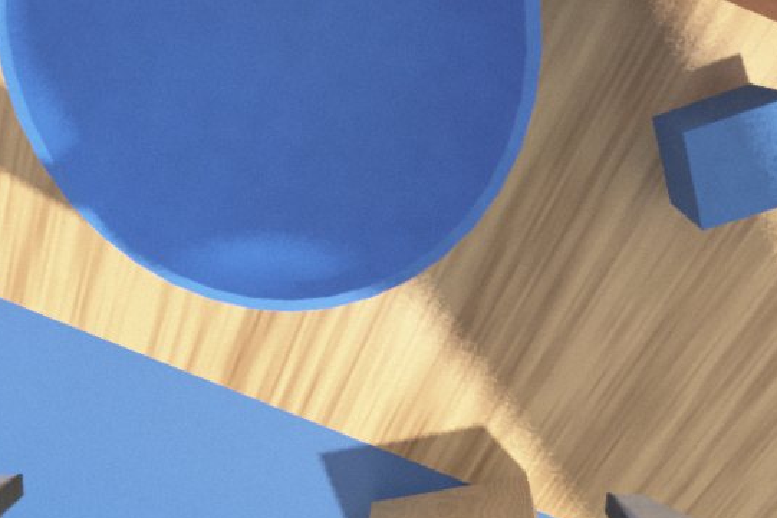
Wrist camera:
What is the distance that the fingertips are from the bowl located at (x=273, y=108)? 9.9 cm.
In 3D, how far are the fingertips from the cube located at (x=734, y=155)? My estimate: 11.4 cm.
From the tips of the fingers, how far forward along the approach axis is pixel (x=183, y=114)? About 6.6 cm.
Horizontal and vertical move so the jaws point at pixel (x=183, y=114)? That's 4.0 cm to the left and 7.1 cm up.
How far does pixel (x=466, y=388) lie from the point of view of this shot? Depth: 19.9 cm.
